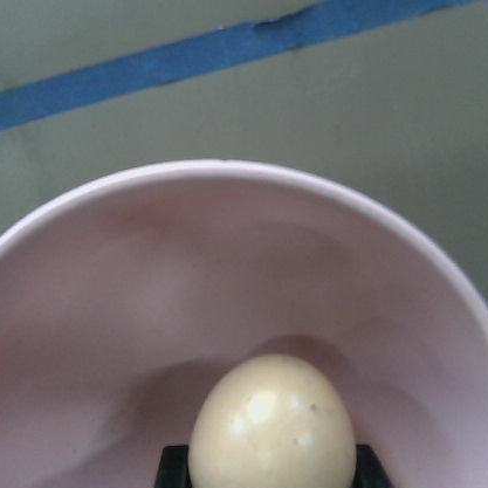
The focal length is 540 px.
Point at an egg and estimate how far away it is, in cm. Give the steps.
Pixel: (272, 461)
Opposite edges: (188, 458), (355, 458)
Apparent size = 355 - 188 = 167 px
Physical size: about 4.1 cm
Depth = focal length * physical size / apparent size = 540 * 4.1 / 167 = 13.3 cm
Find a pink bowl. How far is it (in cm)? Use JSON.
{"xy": [78, 348], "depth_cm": 16.0}
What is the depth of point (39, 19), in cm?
15.1
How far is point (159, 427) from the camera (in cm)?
17.0
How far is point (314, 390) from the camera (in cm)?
13.6
